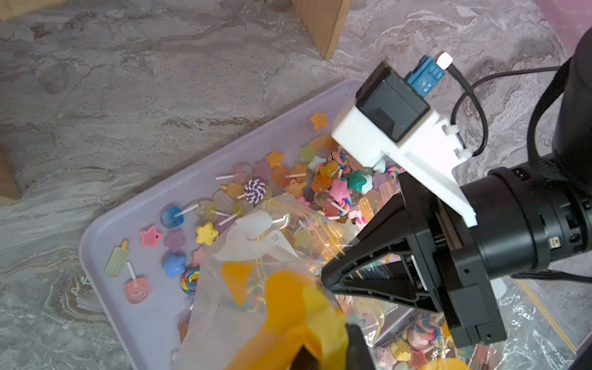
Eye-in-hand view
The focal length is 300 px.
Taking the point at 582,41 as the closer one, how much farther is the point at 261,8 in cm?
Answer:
30.6 cm
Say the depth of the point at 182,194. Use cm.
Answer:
36.3 cm
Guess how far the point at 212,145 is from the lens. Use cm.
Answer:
38.0 cm
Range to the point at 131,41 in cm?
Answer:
39.5 cm
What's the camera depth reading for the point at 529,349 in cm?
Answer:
34.0 cm
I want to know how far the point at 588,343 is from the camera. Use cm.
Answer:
37.3 cm
